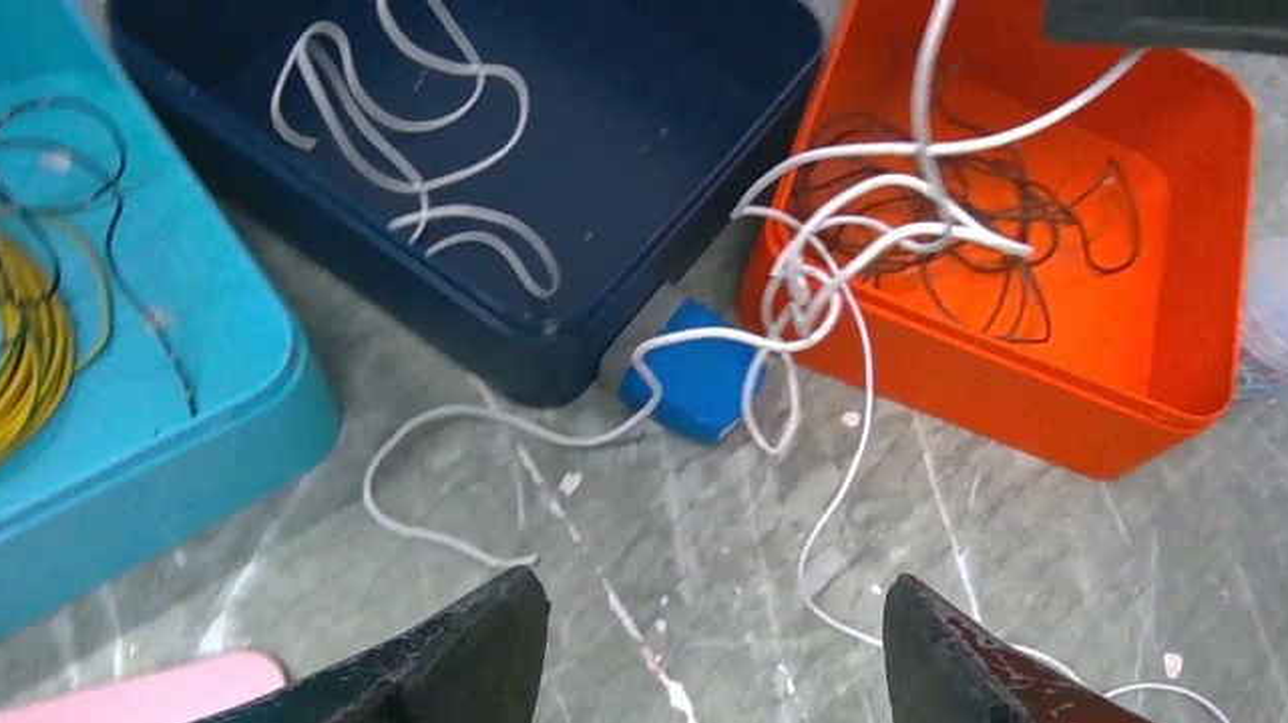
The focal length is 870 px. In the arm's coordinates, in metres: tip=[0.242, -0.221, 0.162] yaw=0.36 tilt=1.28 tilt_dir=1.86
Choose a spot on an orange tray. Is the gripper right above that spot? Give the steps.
Orange tray: pixel (1096, 396)
Going straight down, the gripper lands at: (621, 706)
Gap right in the image: about 0.156 m
Gap up in the image: about 0.109 m
Image right, in the arm's axes = (cos(yaw), sin(yaw)) = (cos(0.36), sin(0.36)) = (0.936, 0.352)
Image up, in the arm's axes = (-sin(yaw), cos(yaw)) = (-0.352, 0.936)
Move = gap right * image right + gap up * image up = 0.156 * (0.936, 0.352) + 0.109 * (-0.352, 0.936) = (0.108, 0.157) m
Goal = tip + move = (0.242, -0.221) + (0.108, 0.157) = (0.350, -0.064) m
Length of the move = sqrt(0.108^2 + 0.157^2) = 0.191 m
Lined up (within 0.02 m)? 0.191 >= 0.02, so no
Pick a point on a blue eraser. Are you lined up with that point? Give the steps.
Blue eraser: pixel (698, 370)
Going straight down, the gripper lands at: (621, 706)
Gap right in the image: about 0.017 m
Gap up in the image: about 0.116 m
Image right, in the arm's axes = (cos(yaw), sin(yaw)) = (cos(0.36), sin(0.36)) = (0.936, 0.352)
Image up, in the arm's axes = (-sin(yaw), cos(yaw)) = (-0.352, 0.936)
Move = gap right * image right + gap up * image up = 0.017 * (0.936, 0.352) + 0.116 * (-0.352, 0.936) = (-0.025, 0.115) m
Goal = tip + move = (0.242, -0.221) + (-0.025, 0.115) = (0.217, -0.106) m
Length of the move = sqrt((-0.025)^2 + 0.115^2) = 0.118 m
Lined up (within 0.02 m)? 0.118 >= 0.02, so no
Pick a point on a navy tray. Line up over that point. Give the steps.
Navy tray: pixel (670, 81)
Going straight down, the gripper lands at: (621, 706)
Gap right in the image: about 0.002 m
Gap up in the image: about 0.265 m
Image right, in the arm's axes = (cos(yaw), sin(yaw)) = (cos(0.36), sin(0.36)) = (0.936, 0.352)
Image up, in the arm's axes = (-sin(yaw), cos(yaw)) = (-0.352, 0.936)
Move = gap right * image right + gap up * image up = 0.002 * (0.936, 0.352) + 0.265 * (-0.352, 0.936) = (-0.091, 0.249) m
Goal = tip + move = (0.242, -0.221) + (-0.091, 0.249) = (0.151, 0.028) m
Length of the move = sqrt((-0.091)^2 + 0.249^2) = 0.265 m
Lined up before the move (within 0.02 m)? 0.265 >= 0.02, so no
